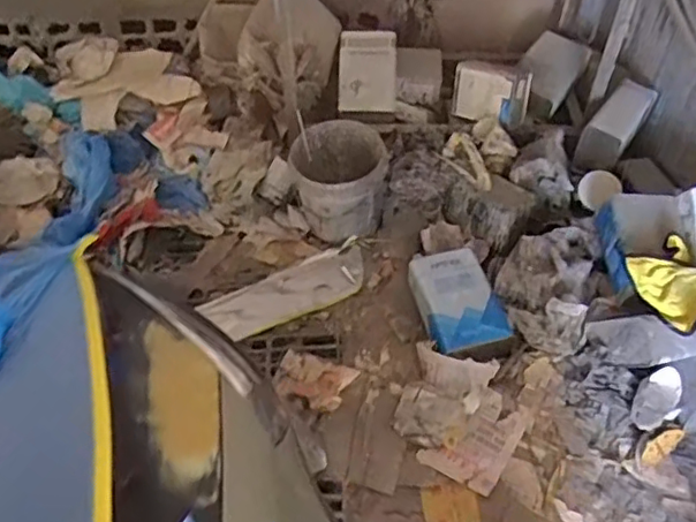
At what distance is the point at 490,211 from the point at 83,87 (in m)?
1.47

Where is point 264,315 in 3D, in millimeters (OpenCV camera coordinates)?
(-222, 144, 1785)

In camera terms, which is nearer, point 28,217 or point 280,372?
point 280,372

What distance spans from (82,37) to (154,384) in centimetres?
196.6

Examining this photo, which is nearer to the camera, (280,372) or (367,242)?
(280,372)

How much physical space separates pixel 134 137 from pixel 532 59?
4.197 feet

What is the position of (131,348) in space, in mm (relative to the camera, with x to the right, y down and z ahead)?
(-267, 108, 827)

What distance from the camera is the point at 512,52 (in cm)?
245.5

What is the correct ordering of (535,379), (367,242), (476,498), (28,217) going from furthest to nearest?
(28,217) → (367,242) → (535,379) → (476,498)

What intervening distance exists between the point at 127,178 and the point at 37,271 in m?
1.19

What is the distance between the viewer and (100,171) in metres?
2.03

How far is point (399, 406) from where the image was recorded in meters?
1.62

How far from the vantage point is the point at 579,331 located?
1562 mm

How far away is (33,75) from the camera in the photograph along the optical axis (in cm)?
232.8

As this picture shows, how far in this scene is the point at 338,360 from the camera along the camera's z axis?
66.41 inches

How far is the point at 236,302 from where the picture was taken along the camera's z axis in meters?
1.80

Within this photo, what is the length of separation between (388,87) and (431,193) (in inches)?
15.32

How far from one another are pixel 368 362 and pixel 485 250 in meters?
0.44

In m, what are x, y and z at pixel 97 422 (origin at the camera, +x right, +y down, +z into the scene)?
(-0.268, 0.173, 0.717)

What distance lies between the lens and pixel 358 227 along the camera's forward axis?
1900 mm

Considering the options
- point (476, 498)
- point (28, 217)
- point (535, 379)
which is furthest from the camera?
point (28, 217)

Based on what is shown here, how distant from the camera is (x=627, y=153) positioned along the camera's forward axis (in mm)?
1899

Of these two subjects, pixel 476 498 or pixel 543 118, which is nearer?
pixel 476 498
